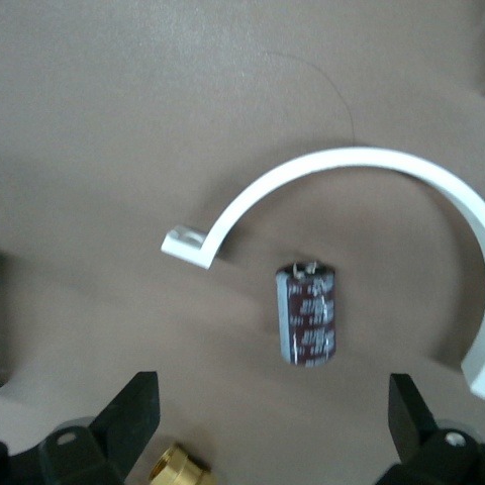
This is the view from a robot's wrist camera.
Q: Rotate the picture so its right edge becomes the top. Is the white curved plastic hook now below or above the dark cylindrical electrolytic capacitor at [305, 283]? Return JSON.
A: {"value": "below"}
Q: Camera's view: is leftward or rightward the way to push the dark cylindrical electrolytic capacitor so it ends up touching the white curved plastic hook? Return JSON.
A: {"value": "leftward"}
